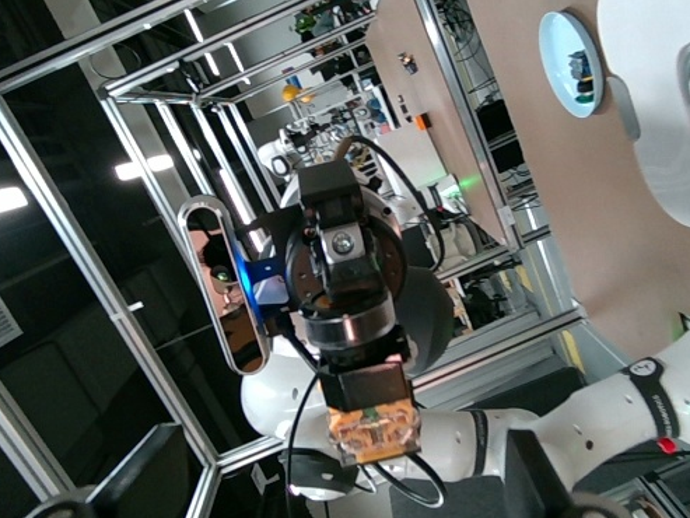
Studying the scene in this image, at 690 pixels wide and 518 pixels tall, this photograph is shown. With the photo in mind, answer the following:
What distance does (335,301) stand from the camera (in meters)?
0.206

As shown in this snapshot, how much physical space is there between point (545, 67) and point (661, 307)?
493 millimetres

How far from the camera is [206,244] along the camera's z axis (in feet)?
1.099

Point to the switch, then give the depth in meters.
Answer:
(372,429), 0.207 meters

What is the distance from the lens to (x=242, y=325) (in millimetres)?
353

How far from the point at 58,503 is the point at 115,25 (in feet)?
4.525

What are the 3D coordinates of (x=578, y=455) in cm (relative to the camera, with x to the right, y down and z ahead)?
(34.6, 29.1, 78.3)

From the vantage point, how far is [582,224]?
3.896 feet

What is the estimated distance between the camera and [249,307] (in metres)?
0.347

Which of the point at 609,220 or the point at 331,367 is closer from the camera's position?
the point at 331,367

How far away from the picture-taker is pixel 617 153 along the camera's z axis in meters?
0.869

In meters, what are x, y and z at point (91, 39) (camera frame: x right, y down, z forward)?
(-0.585, -0.508, 1.277)

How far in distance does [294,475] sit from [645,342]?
0.837 meters

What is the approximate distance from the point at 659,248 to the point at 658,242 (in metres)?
0.011

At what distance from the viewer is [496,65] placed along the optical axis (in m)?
1.297

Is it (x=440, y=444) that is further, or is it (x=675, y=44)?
(x=440, y=444)

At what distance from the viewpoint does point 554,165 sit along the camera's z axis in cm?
119.9

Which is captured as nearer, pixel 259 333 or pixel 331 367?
pixel 331 367
